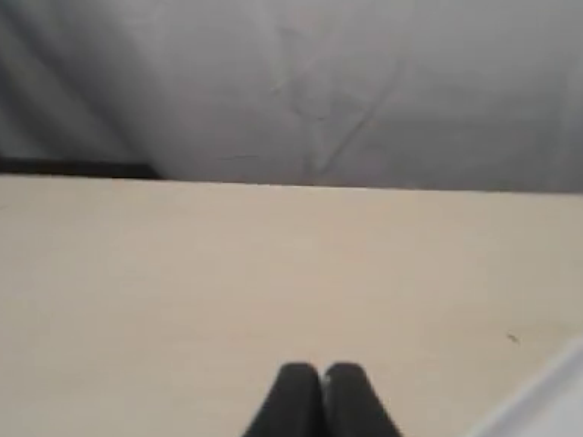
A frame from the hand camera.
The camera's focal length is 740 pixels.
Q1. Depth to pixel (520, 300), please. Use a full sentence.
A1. Pixel (520, 300) appears at a camera distance of 0.553 m.

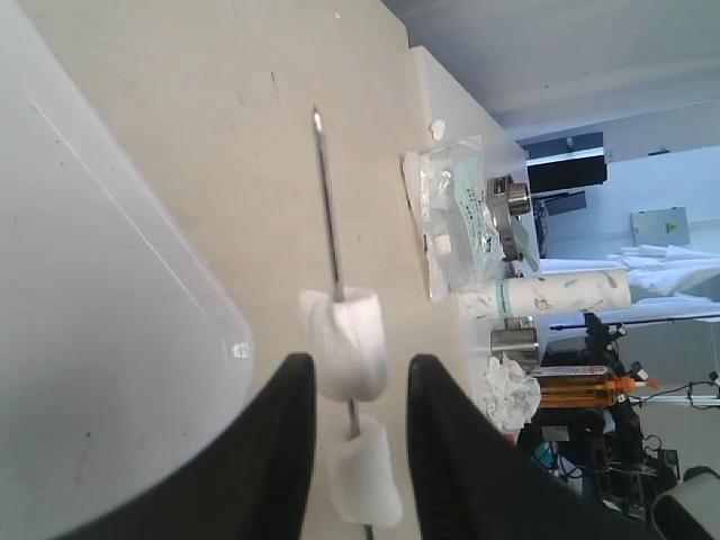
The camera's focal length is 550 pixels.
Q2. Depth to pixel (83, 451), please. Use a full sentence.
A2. Pixel (83, 451) appears at a camera distance of 0.234 m.

